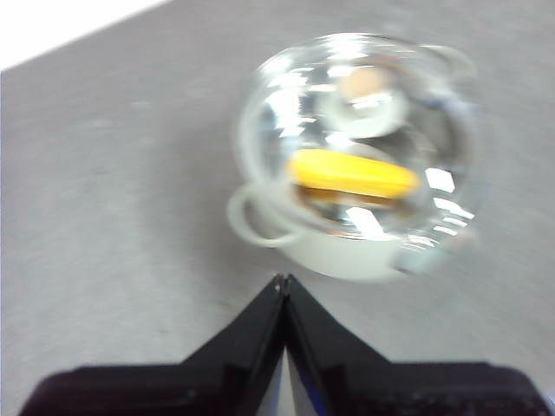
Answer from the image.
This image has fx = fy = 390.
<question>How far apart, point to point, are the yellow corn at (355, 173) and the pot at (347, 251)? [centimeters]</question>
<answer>Roughly 9.6 centimeters in a straight line.</answer>
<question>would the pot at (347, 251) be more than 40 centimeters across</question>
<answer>no</answer>
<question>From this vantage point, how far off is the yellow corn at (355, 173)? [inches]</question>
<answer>The camera is 16.5 inches from the yellow corn at (355, 173).</answer>
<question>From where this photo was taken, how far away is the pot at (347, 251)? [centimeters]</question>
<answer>Roughly 36.3 centimeters.</answer>
